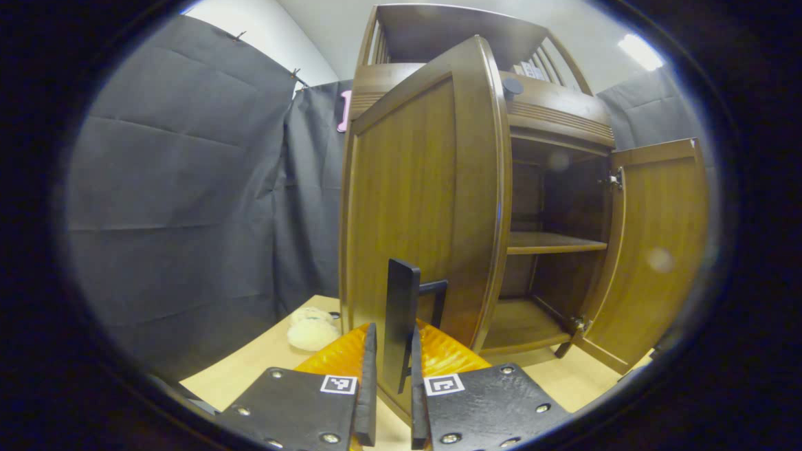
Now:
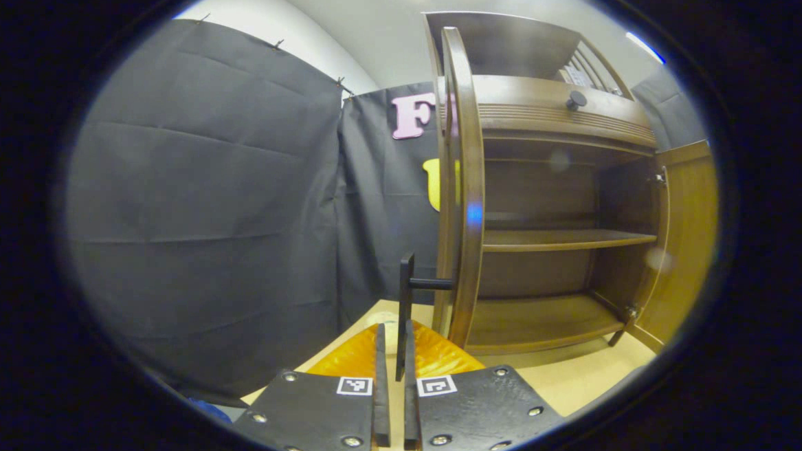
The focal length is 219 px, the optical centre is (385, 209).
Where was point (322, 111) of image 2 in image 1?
[271, 102]
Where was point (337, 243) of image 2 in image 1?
[274, 236]
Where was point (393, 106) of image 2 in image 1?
[342, 98]
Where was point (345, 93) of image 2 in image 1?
[298, 84]
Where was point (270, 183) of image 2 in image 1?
[208, 173]
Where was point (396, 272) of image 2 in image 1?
[332, 268]
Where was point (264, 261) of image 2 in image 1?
[199, 252]
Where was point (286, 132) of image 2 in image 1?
[231, 121]
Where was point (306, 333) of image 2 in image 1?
[244, 327]
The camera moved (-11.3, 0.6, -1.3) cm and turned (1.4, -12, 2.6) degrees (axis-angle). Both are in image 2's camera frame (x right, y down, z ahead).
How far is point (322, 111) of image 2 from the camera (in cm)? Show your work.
Match in image 1: (271, 102)
Lens distortion: too large to triangulate
Depth ≈ 142.1 cm
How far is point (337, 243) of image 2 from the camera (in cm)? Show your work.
Match in image 1: (274, 236)
Lens distortion: too large to triangulate
Depth ≈ 148.8 cm
